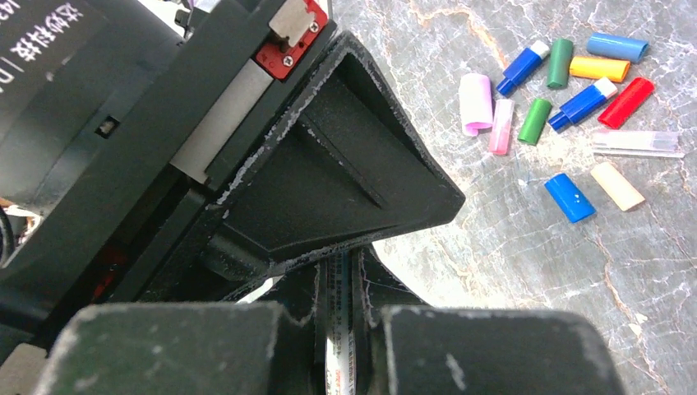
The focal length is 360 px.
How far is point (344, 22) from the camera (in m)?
0.38
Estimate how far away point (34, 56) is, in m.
0.06
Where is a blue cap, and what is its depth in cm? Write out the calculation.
Pixel: (567, 195)
Endpoints: (553, 177), (584, 218)
Span in the image = √((584 - 553)² + (218 - 177)²) = 51 px
True span ≈ 3.1 cm
Distance from the camera = focal length × true span / span in the image = 360 × 3.1 / 51 = 21.9 cm
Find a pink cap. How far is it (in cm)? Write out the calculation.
Pixel: (475, 84)
Endpoints: (473, 73), (477, 134)
Span in the image = √((477 - 473)² + (134 - 73)²) = 61 px
True span ≈ 4.6 cm
Distance from the camera = focal length × true span / span in the image = 360 × 4.6 / 61 = 27.1 cm
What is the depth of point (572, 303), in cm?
23.1
